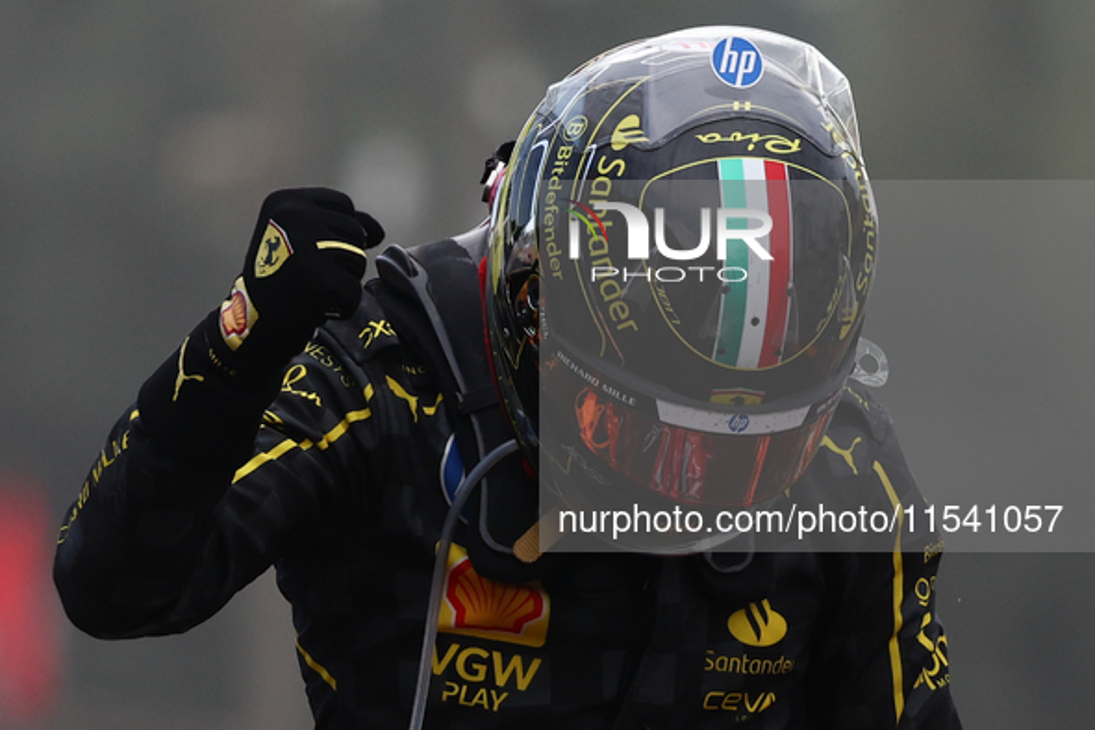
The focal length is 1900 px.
what depth is pixel (x=545, y=516) at
1) 1.58 m 2) 0.78 m
1
Compute the depth of the black racing glove @ (x=260, y=325) in camera coordinates.
1) 1.34 m 2) 0.32 m 3) 0.66 m 4) 0.16 m
1
need distance pixel (x=545, y=516) to the black racing glove @ (x=260, y=325)
1) 0.72 m 2) 0.08 m 3) 0.35 m 4) 0.17 m
3
Looking at this photo, what's the depth of pixel (x=467, y=425)?
1) 2.33 m 2) 0.77 m 3) 1.61 m 4) 1.11 m
3
Quick one: depth of pixel (x=571, y=191)?
1) 1.49 m 2) 3.22 m 3) 0.69 m
1
Compute the depth of pixel (x=738, y=619) in camera coordinates.
1) 0.79 m 2) 1.67 m
2
